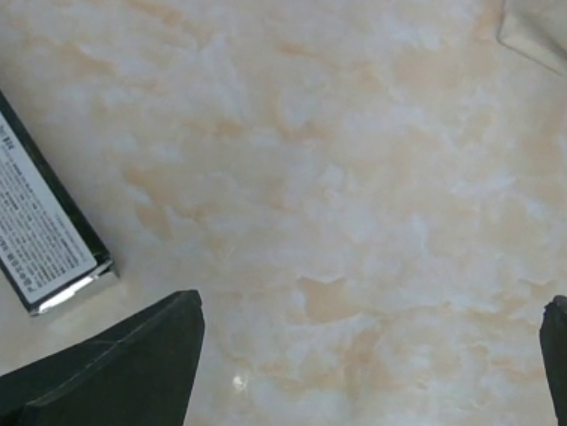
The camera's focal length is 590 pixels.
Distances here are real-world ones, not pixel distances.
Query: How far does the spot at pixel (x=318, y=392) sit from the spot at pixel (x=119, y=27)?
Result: Around 25.6 cm.
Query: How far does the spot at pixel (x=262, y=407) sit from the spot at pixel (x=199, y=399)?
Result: Around 3.6 cm.
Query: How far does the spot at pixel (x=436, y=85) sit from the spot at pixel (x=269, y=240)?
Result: Around 16.4 cm.
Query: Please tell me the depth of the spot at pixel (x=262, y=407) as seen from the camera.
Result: Around 33.8 cm.
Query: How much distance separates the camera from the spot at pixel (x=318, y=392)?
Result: Around 34.4 cm.
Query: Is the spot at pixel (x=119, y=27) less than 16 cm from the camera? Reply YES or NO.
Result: NO.
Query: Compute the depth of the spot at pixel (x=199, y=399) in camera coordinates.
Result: Around 33.6 cm.
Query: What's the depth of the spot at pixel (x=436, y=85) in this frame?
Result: Around 40.8 cm.
